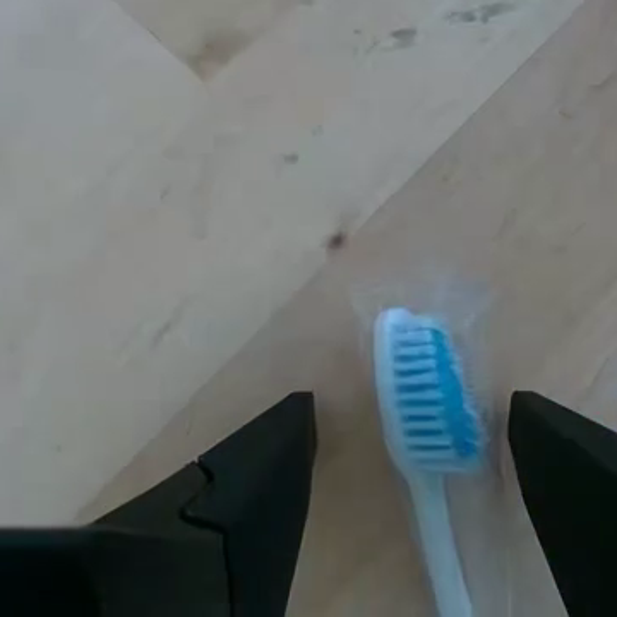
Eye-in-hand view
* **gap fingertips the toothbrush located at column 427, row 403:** 1.6 cm
